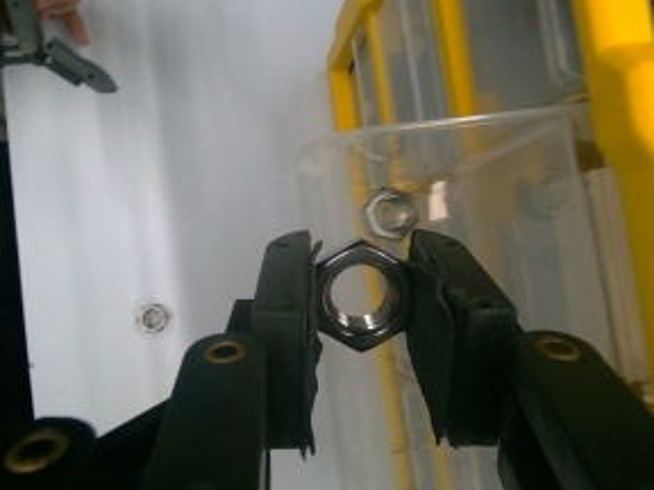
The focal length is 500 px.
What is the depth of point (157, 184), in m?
0.41
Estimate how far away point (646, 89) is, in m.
0.12
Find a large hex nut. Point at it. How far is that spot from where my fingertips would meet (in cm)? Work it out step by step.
Where the fingertips would meet: at (356, 266), depth ≈ 11.2 cm
Large hex nut: at (366, 330), depth ≈ 10.6 cm
Forward = object depth - fingertip depth = 10.6 - 11.2 = -0.6 cm
Right of the fingertips ≈ 0.2 cm
Down from the fingertips ≈ 1.3 cm
Distance = √(forward² + right² + down²) = √((-0.6)² + 0.2² + 1.3²) = 1.4 cm
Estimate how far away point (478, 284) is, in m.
0.08
